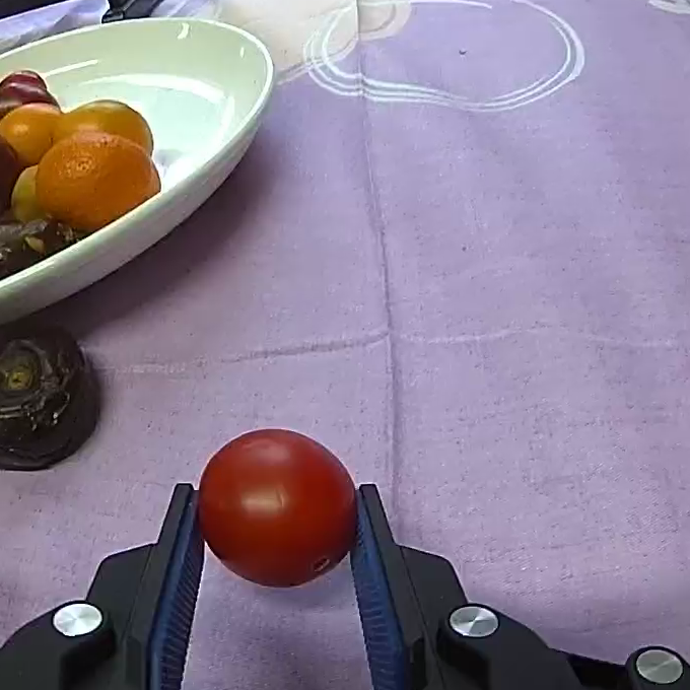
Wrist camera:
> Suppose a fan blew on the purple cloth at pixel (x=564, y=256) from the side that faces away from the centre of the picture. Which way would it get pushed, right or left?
left
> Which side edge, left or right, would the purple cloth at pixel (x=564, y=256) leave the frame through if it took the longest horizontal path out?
left
